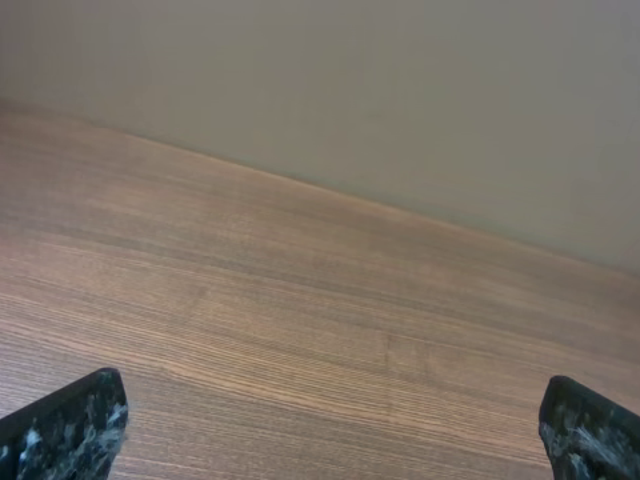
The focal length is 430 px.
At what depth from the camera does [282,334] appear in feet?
1.175

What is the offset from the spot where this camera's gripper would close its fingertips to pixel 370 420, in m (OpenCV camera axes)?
(0.032, 0.095, 0.211)

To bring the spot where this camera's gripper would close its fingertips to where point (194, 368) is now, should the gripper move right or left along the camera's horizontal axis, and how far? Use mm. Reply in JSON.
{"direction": "left", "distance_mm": 92}

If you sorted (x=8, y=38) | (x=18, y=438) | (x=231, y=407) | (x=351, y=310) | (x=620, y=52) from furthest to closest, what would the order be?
1. (x=8, y=38)
2. (x=620, y=52)
3. (x=351, y=310)
4. (x=231, y=407)
5. (x=18, y=438)

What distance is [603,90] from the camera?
21.51 inches

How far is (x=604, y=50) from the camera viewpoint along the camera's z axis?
52.2 centimetres

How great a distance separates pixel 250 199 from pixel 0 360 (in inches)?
12.43

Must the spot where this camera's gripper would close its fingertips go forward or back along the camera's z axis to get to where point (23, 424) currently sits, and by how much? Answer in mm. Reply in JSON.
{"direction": "back", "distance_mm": 27}

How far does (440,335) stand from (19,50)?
2.082 ft

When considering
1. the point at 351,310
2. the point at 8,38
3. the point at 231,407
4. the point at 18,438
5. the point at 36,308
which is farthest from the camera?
the point at 8,38

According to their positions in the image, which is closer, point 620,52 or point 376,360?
point 376,360

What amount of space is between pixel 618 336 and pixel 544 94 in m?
0.319

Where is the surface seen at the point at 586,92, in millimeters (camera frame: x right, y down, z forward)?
(351, -194, 550)

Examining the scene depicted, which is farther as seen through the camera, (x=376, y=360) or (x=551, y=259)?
(x=551, y=259)

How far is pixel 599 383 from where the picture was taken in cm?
40.6

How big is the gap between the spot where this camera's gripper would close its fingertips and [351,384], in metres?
0.248

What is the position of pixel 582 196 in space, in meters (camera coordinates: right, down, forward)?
(0.390, -0.065, 0.622)

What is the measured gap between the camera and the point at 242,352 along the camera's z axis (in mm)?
331

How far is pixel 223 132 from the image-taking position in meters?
0.616

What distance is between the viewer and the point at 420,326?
41.3cm

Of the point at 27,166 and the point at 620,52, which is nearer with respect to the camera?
the point at 27,166

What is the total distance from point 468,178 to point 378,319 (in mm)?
317

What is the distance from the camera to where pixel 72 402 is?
7.8 centimetres

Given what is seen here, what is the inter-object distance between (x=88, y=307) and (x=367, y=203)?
1.295 feet

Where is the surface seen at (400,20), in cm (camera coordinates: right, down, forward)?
(10.0, -27.1, 52.7)

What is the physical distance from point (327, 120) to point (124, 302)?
36.9 cm

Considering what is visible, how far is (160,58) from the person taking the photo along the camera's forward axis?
0.571 metres
